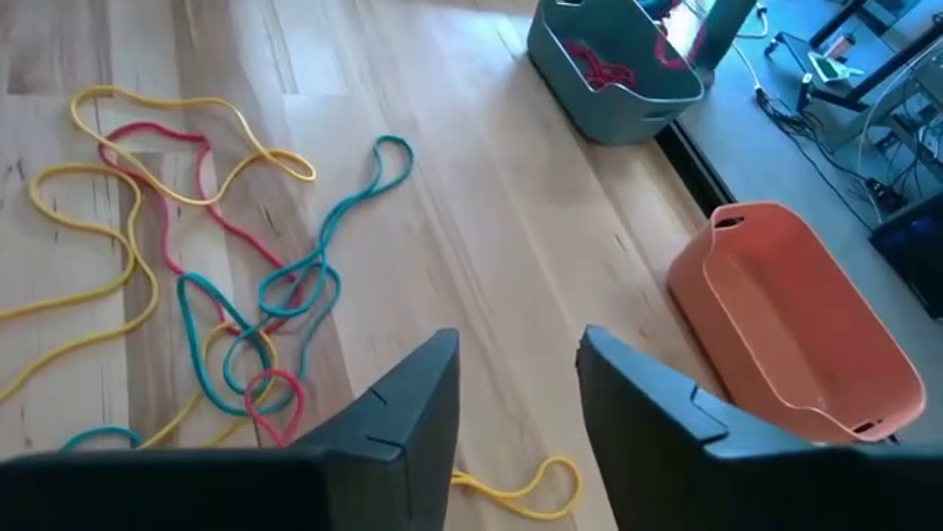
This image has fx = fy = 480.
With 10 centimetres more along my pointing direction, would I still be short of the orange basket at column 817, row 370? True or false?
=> true
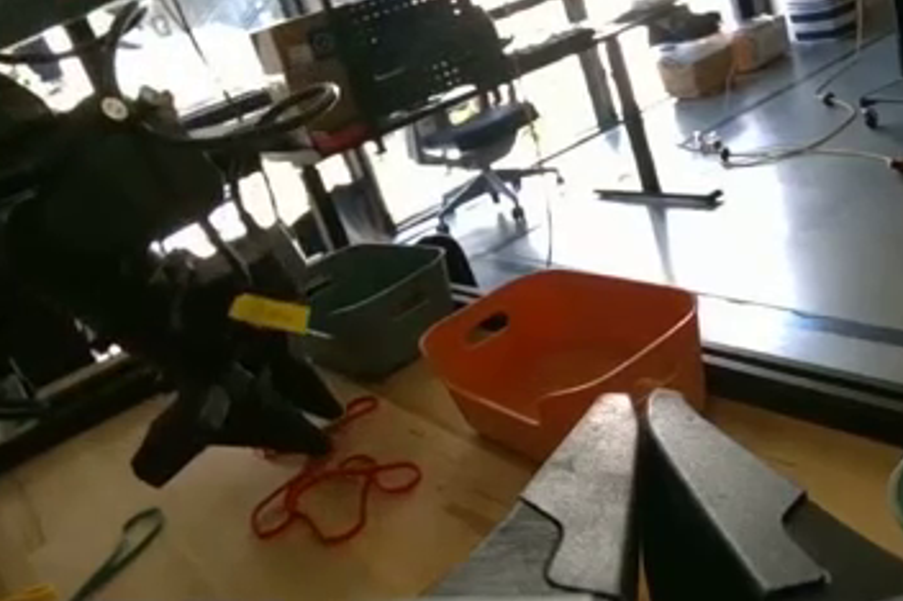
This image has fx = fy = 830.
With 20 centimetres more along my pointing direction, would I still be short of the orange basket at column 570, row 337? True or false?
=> true
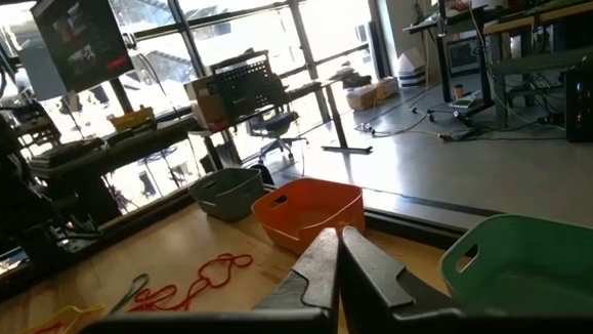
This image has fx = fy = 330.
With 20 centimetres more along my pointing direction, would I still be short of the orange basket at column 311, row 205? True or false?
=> true
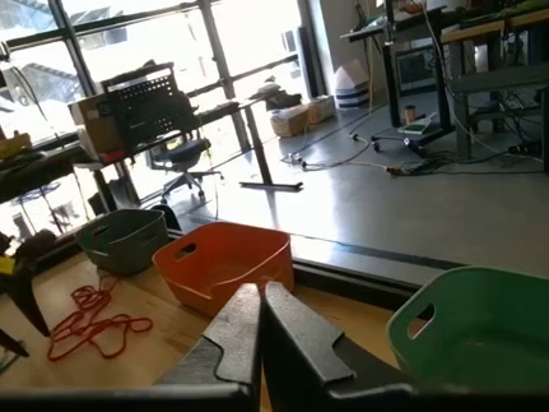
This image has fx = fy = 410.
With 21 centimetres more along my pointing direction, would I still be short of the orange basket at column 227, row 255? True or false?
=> true
